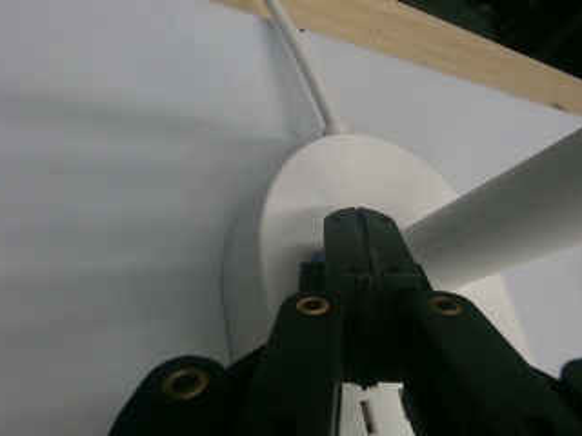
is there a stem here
yes
